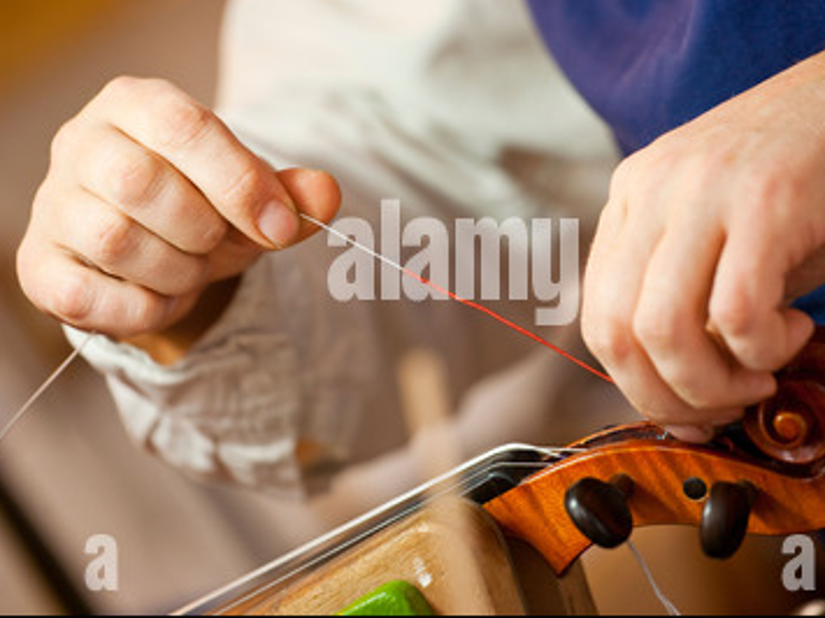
[INFO] camera depth of the point at (168, 98): 488 mm
[INFO] the tuning peg located at (726, 516) depth (from camera): 404 mm
[INFO] the point at (702, 154) z-depth: 398 mm
[INFO] proximity winner the point at (161, 268) vs the point at (723, 509): the point at (723, 509)
[INFO] direct distance the tuning peg located at (726, 516)–the point at (168, 98): 222 mm
[INFO] Euclidean the point at (702, 154)–the point at (161, 268): 203 mm
